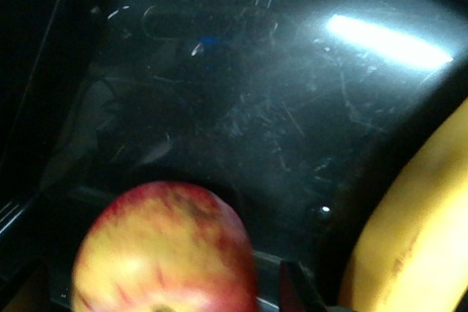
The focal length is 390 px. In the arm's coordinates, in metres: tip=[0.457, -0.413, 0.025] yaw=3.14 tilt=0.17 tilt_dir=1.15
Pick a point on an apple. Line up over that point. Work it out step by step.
Apple: pixel (164, 279)
Spot straight below the gripper: (164, 282)
Offset right in the picture ~ 0.004 m
Offset up in the picture ~ 0.020 m
Picture right, in the arm's axes = (cos(yaw), sin(yaw)) = (cos(3.14), sin(3.14)) = (-1.000, 0.002)
Picture up, in the arm's axes = (-sin(yaw), cos(yaw)) = (-0.002, -1.000)
Move = offset right * picture right + offset up * picture up = 0.004 * (-1.000, 0.002) + 0.020 * (-0.002, -1.000) = (-0.004, -0.020) m
Target = tip + move = (0.457, -0.413) + (-0.004, -0.020) = (0.453, -0.433) m
Length of the move = sqrt((-0.004)**2 + (-0.020)**2) = 0.02040 m
Lined up before moving (within 0.02 m)? 0.02040 >= 0.02, so no
